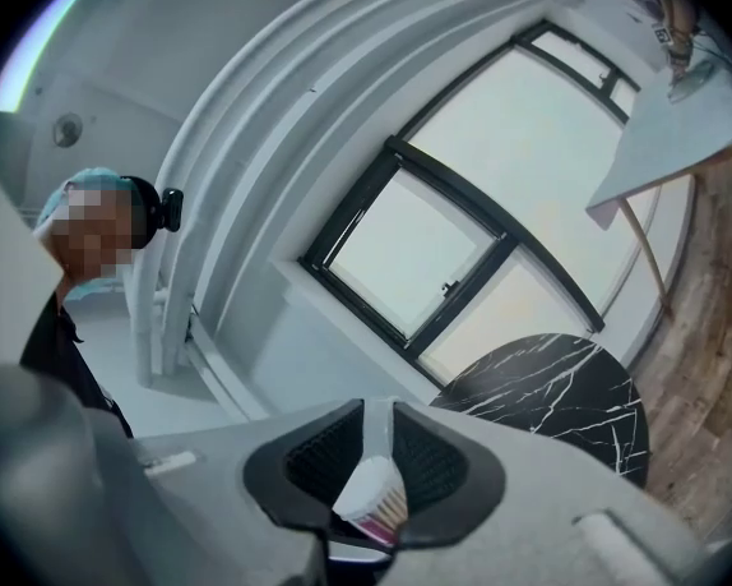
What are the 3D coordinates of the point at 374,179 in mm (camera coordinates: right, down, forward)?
(42, -674, 1055)

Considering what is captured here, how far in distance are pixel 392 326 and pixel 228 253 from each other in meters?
1.05

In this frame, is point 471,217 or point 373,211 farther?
point 373,211

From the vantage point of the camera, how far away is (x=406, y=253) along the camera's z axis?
1101 mm

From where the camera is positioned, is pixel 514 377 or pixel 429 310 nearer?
pixel 514 377

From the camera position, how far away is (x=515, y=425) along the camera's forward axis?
30.8 cm

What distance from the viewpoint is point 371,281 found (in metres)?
1.17

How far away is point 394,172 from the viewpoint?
103.3 cm

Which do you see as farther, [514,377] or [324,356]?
[324,356]

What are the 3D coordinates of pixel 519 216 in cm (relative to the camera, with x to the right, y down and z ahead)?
(85.9, -44.7, 86.6)

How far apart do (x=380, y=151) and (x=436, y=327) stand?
3.623ft

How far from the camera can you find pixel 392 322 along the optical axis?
115.1 cm

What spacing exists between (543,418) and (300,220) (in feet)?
3.93

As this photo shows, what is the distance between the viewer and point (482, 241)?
3.189ft

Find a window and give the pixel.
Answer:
(480, 243)

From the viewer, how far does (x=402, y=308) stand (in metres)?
1.13

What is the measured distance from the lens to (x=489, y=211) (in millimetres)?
852

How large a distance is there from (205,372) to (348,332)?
37.64 inches
